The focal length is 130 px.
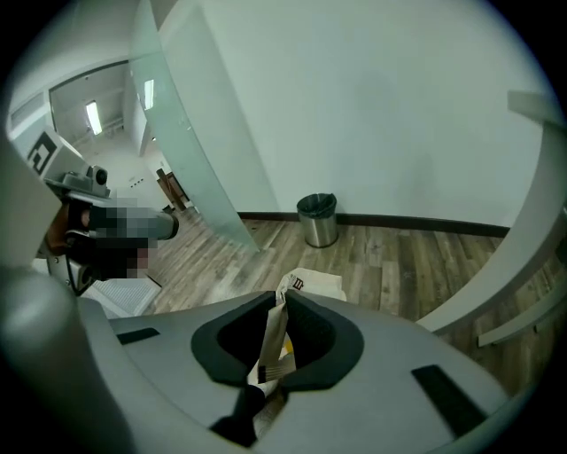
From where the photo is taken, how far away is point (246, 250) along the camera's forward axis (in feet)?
3.627

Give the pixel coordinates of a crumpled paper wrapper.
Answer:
(310, 280)

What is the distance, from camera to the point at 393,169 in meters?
0.597

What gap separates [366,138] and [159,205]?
16.555ft

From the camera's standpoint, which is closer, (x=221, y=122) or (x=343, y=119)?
(x=343, y=119)

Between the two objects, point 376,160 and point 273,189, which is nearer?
point 376,160

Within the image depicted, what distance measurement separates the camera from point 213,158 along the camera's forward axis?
1163mm

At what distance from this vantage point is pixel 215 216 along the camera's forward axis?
3.594ft

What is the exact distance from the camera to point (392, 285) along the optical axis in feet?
1.763

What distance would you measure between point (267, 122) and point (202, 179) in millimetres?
581

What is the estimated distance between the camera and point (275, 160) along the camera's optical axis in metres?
0.917

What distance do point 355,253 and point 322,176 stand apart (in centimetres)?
54.0

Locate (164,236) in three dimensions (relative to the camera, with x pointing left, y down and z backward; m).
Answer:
(0.106, 0.011, -0.097)

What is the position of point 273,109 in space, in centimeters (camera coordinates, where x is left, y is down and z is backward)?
(5.3, -71.4, -68.0)

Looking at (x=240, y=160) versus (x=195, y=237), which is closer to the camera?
(x=240, y=160)

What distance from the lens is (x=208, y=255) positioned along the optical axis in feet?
3.958

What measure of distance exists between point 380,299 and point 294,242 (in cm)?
66.8

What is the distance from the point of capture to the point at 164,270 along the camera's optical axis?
1245 mm
